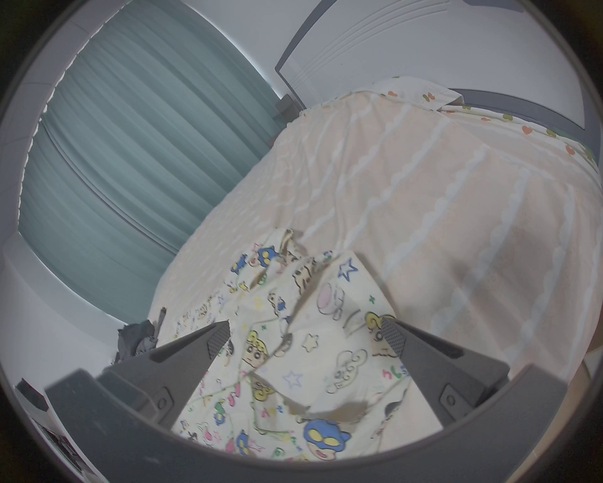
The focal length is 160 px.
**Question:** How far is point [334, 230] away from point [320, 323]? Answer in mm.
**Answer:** 139 mm

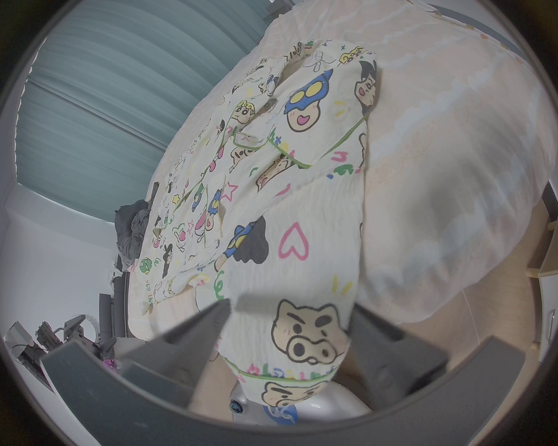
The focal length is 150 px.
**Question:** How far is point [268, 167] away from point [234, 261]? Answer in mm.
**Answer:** 84 mm

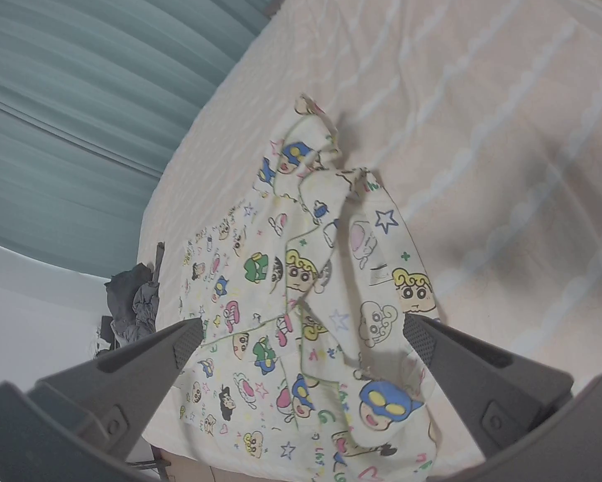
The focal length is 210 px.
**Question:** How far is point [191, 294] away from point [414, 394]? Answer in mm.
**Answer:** 480 mm

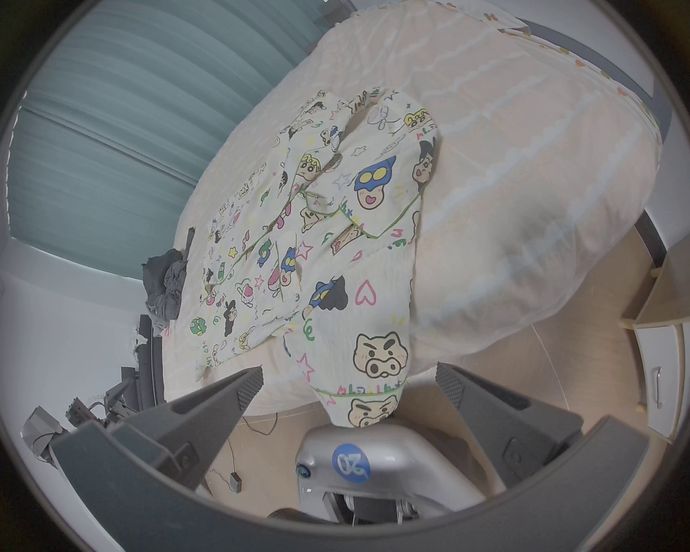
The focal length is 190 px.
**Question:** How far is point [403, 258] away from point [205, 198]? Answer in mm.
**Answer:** 996 mm

